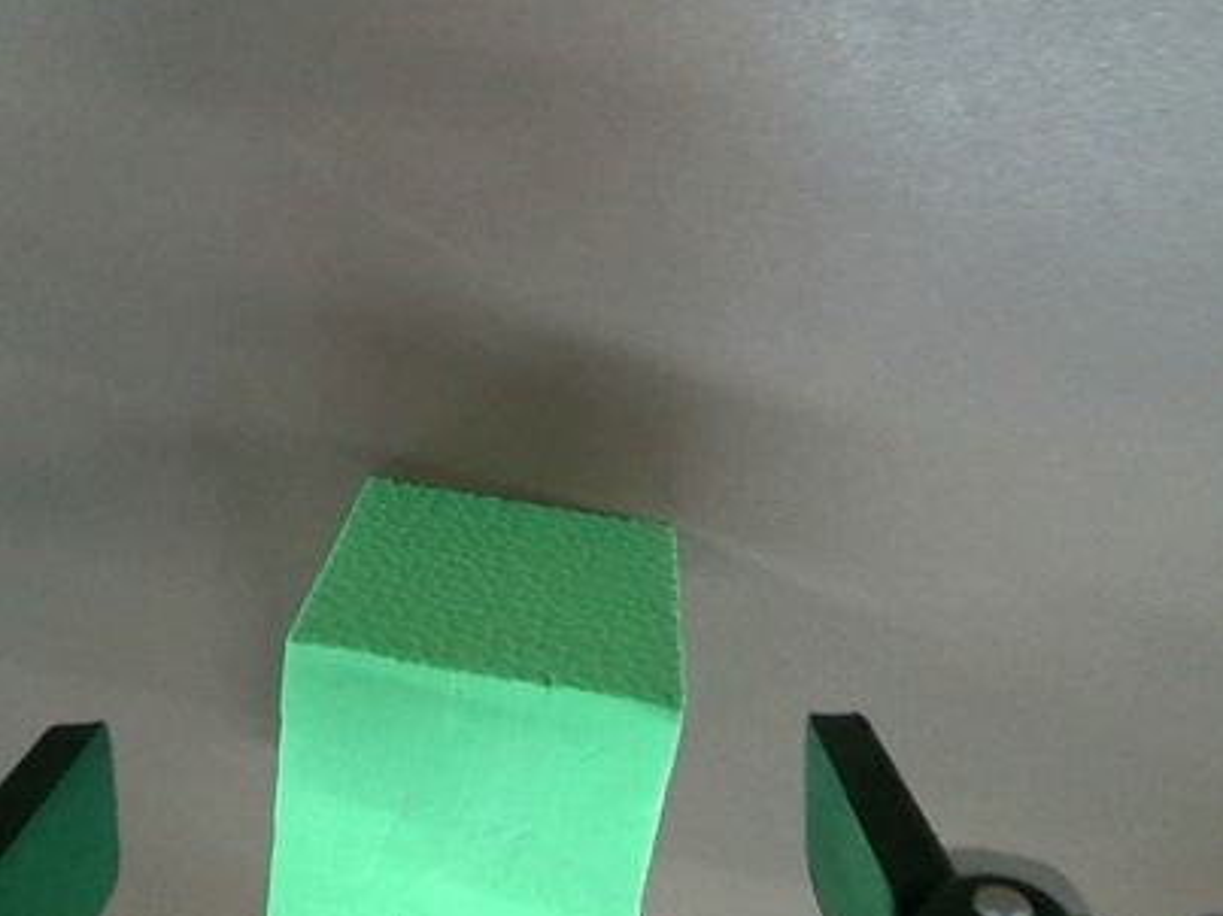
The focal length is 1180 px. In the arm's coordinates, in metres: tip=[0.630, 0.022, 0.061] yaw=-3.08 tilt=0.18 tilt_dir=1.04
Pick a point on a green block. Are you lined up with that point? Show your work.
Green block: pixel (471, 777)
Spot straight below the gripper: (473, 690)
Gap right in the picture: about -0.001 m
Gap up in the picture: about -0.016 m
Picture right, in the arm's axes = (cos(yaw), sin(yaw)) = (cos(-3.08), sin(-3.08)) = (-0.998, -0.062)
Picture up, in the arm's axes = (-sin(yaw), cos(yaw)) = (0.062, -0.998)
Move = gap right * picture right + gap up * picture up = -0.001 * (-0.998, -0.062) + (-0.016) * (0.062, -0.998) = (0.000, 0.016) m
Target = tip + move = (0.630, 0.022) + (0.000, 0.016) = (0.630, 0.038) m
Length of the move = sqrt(0.000^2 + 0.016^2) = 0.016 m
Lined up (within 0.02 m)? 0.016 < 0.02, so yes
